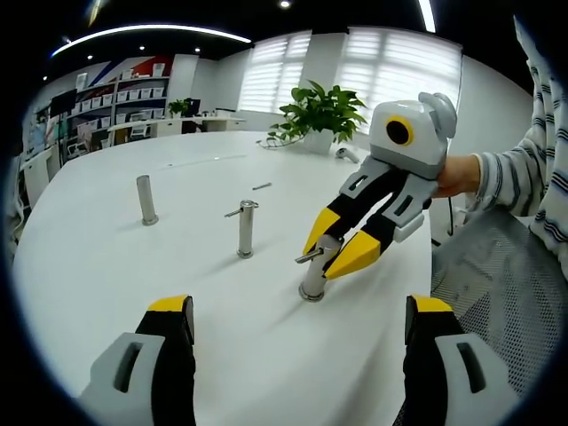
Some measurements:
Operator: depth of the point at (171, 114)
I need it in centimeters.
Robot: 226.5 centimeters
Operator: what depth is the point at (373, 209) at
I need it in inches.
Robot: 15.5 inches
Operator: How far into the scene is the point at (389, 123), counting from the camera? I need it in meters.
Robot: 0.134 meters
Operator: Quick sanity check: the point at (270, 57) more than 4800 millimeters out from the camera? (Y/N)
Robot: N
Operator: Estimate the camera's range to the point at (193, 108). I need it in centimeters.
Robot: 266.5 centimeters
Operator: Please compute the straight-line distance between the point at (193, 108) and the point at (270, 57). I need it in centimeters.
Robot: 179.6 centimeters
